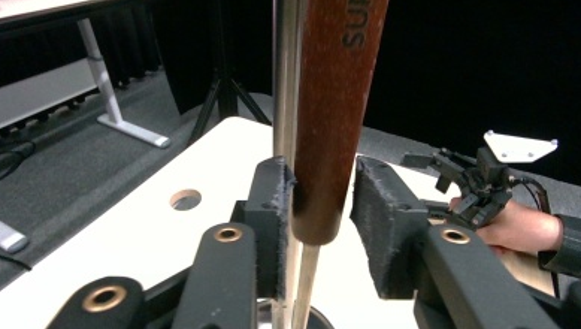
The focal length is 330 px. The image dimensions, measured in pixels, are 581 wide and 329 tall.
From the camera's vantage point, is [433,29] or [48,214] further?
[48,214]

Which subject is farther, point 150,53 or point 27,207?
point 150,53

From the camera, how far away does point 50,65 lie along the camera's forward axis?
165.7cm

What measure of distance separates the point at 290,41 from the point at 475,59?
44.85 inches

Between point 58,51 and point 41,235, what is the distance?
38.21 inches

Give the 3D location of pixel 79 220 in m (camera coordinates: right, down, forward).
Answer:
(-0.881, 0.234, 1.356)

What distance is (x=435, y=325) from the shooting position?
0.214 ft

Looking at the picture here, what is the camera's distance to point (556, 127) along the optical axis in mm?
1043

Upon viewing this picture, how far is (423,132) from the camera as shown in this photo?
126.0 cm

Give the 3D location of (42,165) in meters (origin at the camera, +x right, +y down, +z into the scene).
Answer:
(-1.243, 0.003, 1.622)

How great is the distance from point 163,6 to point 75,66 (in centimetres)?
70.4

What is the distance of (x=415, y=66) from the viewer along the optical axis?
44.99 inches

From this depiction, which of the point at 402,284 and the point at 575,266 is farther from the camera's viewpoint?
the point at 575,266

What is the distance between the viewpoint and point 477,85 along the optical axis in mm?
1082

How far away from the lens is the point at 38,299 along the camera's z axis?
0.381 meters

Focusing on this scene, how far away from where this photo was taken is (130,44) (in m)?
2.225

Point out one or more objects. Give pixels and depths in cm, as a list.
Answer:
- handle [332, 111]: 8.2 cm

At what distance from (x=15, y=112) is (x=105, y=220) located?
1.497 m
